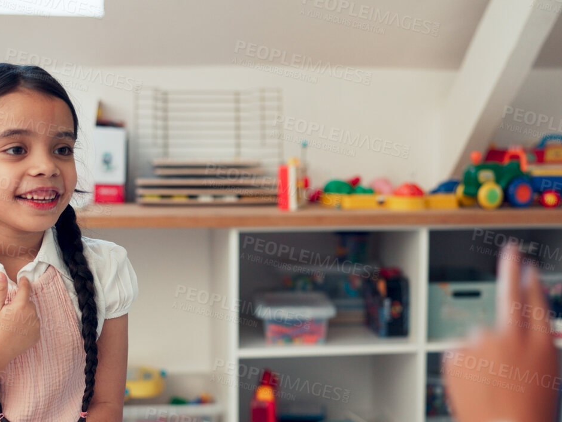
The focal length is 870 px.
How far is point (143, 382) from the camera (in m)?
2.434
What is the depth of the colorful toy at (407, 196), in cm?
230.9
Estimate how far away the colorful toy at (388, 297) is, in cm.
238.1
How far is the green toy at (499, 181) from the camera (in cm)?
231.2
